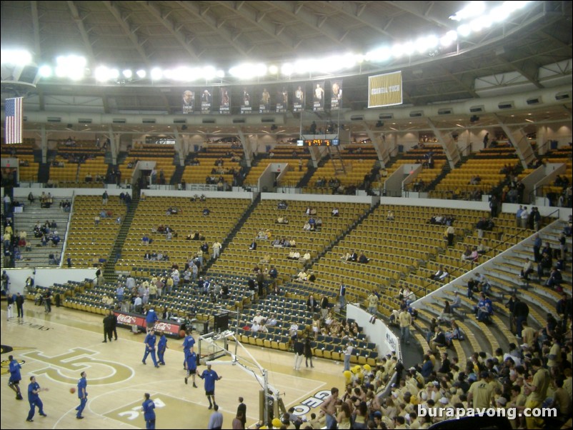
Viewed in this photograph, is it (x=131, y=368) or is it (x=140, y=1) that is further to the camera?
(x=140, y=1)

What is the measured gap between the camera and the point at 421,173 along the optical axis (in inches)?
1286

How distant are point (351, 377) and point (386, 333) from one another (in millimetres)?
3244

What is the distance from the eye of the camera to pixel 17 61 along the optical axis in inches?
335

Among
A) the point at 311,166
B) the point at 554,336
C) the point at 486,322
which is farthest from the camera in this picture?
the point at 311,166

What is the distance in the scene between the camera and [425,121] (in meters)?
32.9

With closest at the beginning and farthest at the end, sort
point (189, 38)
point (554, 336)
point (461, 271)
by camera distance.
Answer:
point (554, 336) < point (461, 271) < point (189, 38)

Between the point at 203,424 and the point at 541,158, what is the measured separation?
2327 centimetres

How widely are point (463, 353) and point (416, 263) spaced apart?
892 cm

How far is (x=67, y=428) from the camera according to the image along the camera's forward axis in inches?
507

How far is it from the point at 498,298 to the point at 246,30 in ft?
64.4

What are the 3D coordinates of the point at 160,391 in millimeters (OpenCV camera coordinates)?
(-3851, 5378, 15859)

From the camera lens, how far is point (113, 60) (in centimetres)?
3447

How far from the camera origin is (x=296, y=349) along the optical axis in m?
18.5

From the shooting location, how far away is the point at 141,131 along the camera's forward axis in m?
41.2

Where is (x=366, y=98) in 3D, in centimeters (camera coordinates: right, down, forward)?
(519, -754, 3353)

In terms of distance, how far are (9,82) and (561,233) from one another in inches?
785

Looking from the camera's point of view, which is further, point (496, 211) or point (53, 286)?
point (53, 286)

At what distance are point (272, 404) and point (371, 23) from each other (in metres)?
17.7

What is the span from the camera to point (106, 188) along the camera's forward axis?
38.5 m

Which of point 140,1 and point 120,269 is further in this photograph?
point 120,269

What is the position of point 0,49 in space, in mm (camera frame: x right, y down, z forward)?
(-3284, -1898, 5961)

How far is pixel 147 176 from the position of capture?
41062mm
